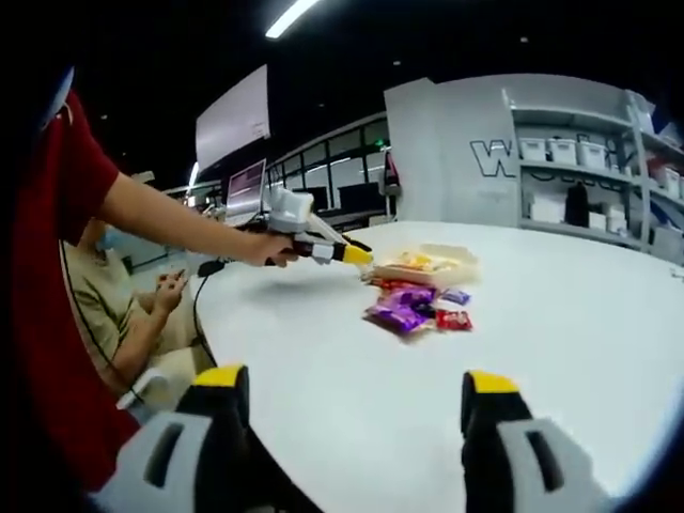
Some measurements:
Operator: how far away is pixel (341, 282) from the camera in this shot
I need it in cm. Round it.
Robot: 41cm
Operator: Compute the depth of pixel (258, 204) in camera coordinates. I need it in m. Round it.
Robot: 0.79m
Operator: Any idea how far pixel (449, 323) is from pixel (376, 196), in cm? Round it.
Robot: 290cm
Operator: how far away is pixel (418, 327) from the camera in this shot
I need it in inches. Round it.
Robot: 9in
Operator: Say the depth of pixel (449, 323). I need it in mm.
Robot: 225mm
